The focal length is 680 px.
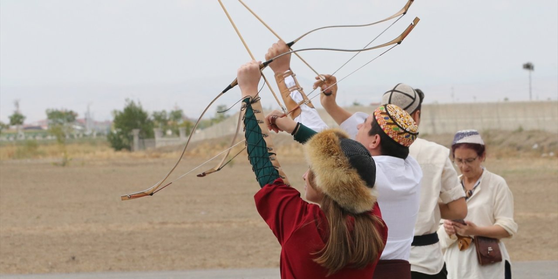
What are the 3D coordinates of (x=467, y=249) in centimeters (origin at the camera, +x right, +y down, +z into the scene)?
(128, 74, 458)

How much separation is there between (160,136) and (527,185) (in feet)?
167

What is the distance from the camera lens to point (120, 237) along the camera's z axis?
12742 mm

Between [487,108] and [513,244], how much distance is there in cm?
3590

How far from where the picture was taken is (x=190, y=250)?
11562 millimetres

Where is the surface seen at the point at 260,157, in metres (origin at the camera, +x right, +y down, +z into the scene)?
(-0.08, 0.07, 2.68)

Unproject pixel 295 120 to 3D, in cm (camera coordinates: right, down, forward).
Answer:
(8, -10, 347)

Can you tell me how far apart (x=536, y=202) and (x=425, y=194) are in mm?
14054

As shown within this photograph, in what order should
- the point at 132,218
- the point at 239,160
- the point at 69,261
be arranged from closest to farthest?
the point at 69,261, the point at 132,218, the point at 239,160

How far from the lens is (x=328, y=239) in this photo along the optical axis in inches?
95.7

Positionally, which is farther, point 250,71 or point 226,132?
point 226,132

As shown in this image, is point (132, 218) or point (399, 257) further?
point (132, 218)

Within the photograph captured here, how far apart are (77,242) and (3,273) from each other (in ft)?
9.23

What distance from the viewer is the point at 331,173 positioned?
247 centimetres

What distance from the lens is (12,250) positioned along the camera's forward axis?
11.4m

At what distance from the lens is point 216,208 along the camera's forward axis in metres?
16.9

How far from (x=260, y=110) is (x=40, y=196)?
1815cm

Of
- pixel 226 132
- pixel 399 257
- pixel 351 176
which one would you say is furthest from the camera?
pixel 226 132

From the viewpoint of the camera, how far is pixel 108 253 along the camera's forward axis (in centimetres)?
1120

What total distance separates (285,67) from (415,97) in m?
0.88

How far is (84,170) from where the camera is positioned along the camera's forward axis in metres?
29.0

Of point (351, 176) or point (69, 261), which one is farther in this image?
point (69, 261)

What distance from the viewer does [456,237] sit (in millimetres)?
4602
